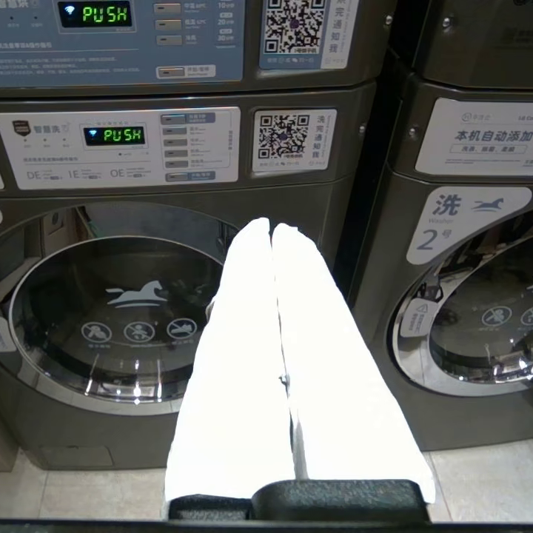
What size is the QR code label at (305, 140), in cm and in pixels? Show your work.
Real span: about 9.7 cm
Edges: (256, 140), (332, 140)
Span in pixels = 332 - 256 = 76 px
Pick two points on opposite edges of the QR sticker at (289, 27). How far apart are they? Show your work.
Real span: about 6.1 cm
Edges: (265, 27), (322, 27)
Span in pixels = 322 - 265 = 57 px
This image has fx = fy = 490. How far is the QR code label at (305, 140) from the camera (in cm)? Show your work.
Depth = focal length * real span / span in pixels = 490 * 9.7 / 76 = 62.5 cm
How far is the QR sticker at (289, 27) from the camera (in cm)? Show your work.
Depth = focal length * real span / span in pixels = 490 * 6.1 / 57 = 52.4 cm
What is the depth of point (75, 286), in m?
0.784
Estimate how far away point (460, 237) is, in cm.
74.2
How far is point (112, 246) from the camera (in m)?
0.723
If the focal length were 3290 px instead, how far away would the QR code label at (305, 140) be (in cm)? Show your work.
Depth = focal length * real span / span in pixels = 3290 * 9.7 / 76 = 419.9 cm
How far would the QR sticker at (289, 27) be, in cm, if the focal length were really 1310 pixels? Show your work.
Depth = focal length * real span / span in pixels = 1310 * 6.1 / 57 = 140.2 cm
